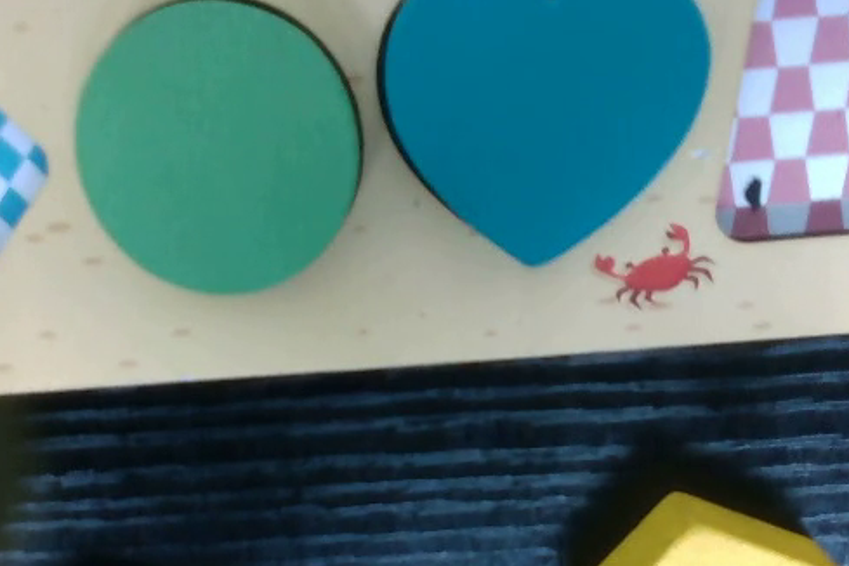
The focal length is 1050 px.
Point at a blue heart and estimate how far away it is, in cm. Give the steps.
Position in the image: (535, 108)
Endpoints: (389, 122), (691, 122)
Apparent size = 691 - 389 = 302 px
Real size ~ 3.4 cm
Depth = focal length * real size / apparent size = 1050 * 3.4 / 302 = 11.8 cm
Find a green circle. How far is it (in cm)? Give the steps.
Position in the image: (219, 125)
Endpoints: (77, 145), (360, 145)
Apparent size = 360 - 77 = 283 px
Real size ~ 3.3 cm
Depth = focal length * real size / apparent size = 1050 * 3.3 / 283 = 12.2 cm
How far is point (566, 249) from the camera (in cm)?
12.6
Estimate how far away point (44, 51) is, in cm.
12.8
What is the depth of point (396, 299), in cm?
13.6
